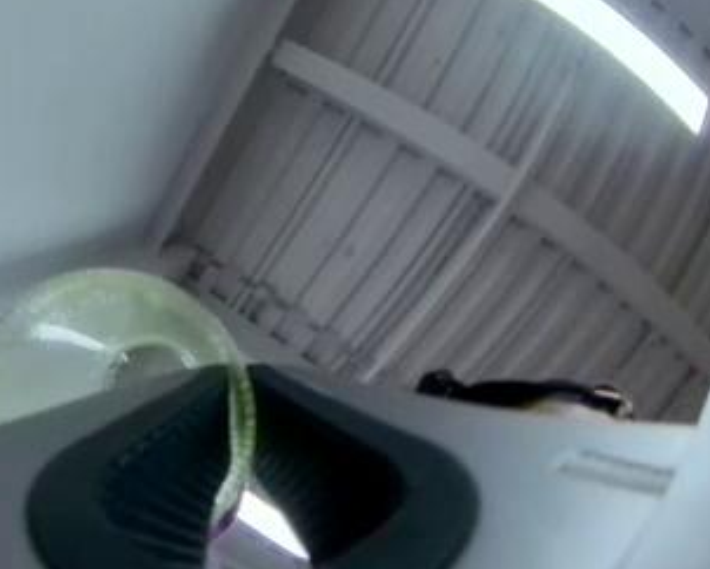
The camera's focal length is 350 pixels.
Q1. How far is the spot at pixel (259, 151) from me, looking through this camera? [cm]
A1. 183.3 cm.

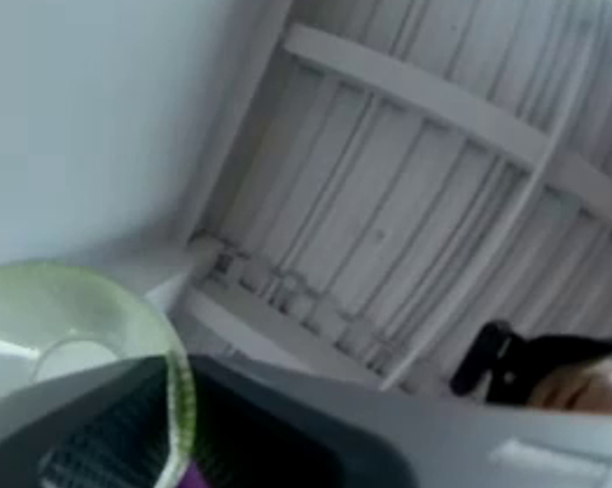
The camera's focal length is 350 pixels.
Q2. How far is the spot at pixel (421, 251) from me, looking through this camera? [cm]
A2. 198.0 cm.

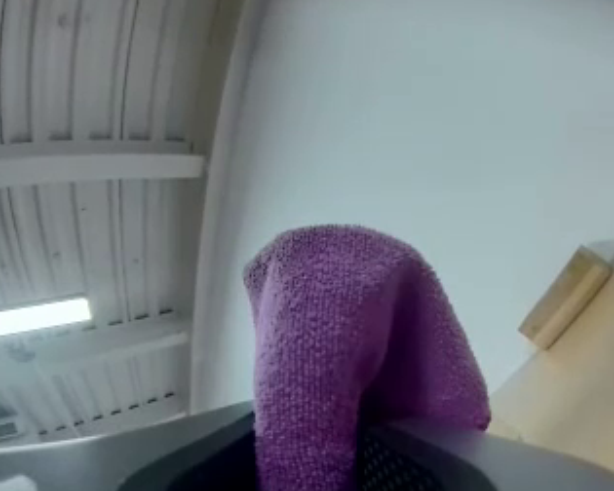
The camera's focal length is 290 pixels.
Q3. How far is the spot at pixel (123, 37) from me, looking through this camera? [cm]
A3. 128.3 cm.

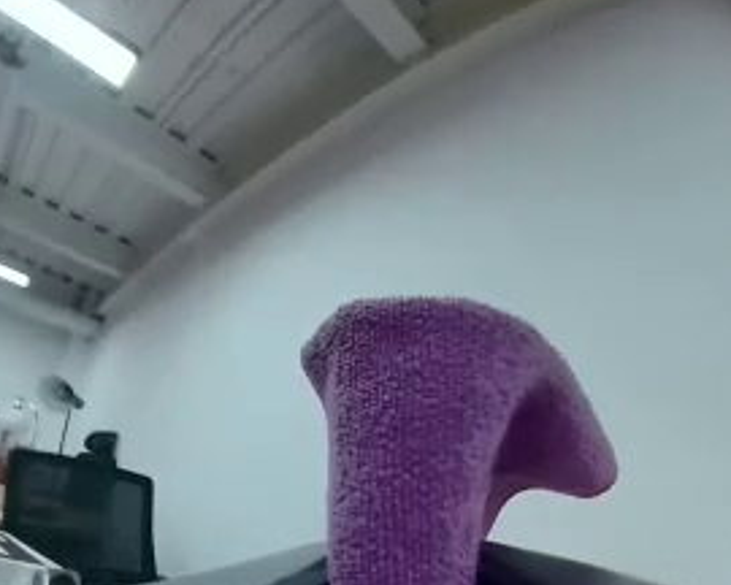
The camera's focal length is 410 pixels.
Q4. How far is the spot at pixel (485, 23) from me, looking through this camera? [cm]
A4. 133.0 cm.

